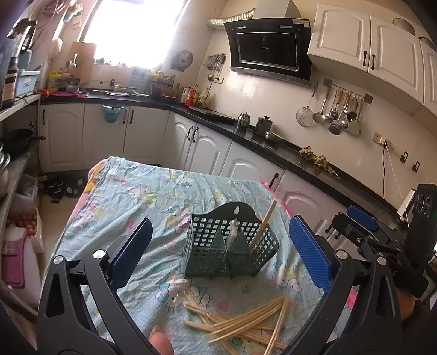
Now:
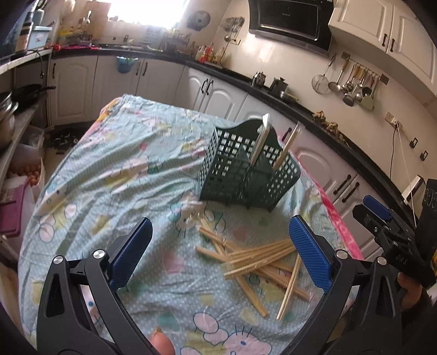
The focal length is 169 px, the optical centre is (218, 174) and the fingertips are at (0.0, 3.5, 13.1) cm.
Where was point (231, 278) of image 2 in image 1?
[216, 343]
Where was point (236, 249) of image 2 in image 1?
[219, 320]
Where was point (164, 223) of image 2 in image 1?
[154, 304]
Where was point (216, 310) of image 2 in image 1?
out of view
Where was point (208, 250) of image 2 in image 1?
[194, 323]
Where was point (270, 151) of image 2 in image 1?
[249, 225]
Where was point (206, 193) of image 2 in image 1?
[190, 272]
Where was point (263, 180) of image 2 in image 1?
[241, 258]
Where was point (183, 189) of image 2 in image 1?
[170, 268]
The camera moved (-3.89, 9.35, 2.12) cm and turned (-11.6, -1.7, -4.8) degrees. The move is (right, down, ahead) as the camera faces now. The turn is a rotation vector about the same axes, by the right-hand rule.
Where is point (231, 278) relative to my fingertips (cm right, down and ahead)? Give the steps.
Match in image 1: (216, 343)
Lens distortion: too large to triangulate
Depth by eye ≈ 21.2 cm
Right of the camera ≈ 2.0 cm
Down from the camera ≈ 15.2 cm
From the fingertips = (right, down, depth) − fingertips = (2.0, 15.2, 21.2) − (0.0, 3.5, 13.1) = (2.0, 11.7, 8.1) cm
Is that point where the fingertips would close? no
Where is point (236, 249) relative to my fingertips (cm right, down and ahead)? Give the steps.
Match in image 1: (219, 320)
Lens distortion: too large to triangulate
Depth by eye ≈ 24.2 cm
Right of the camera ≈ 2.8 cm
Down from the camera ≈ 11.7 cm
From the fingertips = (right, down, depth) − fingertips = (2.8, 11.7, 24.2) − (0.0, 3.5, 13.1) = (2.8, 8.2, 11.1) cm
Is that point where the fingertips would close? no
